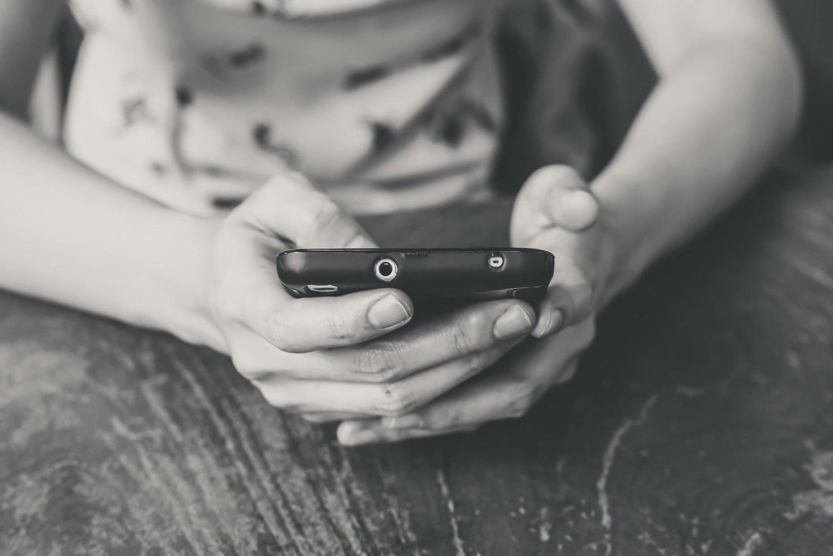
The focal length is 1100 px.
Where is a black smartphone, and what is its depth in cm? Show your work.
Position in the image: (420, 273)
Endpoints: (277, 271), (549, 273)
Size in pixels = sqrt((549 - 277)^2 + (273 - 271)^2) = 272 px
True size ≈ 6.5 cm
Distance = focal length * true size / size in pixels = 1100 * 6.5 / 272 = 26.3 cm
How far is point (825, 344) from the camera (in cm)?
36.5
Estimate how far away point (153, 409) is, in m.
0.336
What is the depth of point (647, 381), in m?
0.349
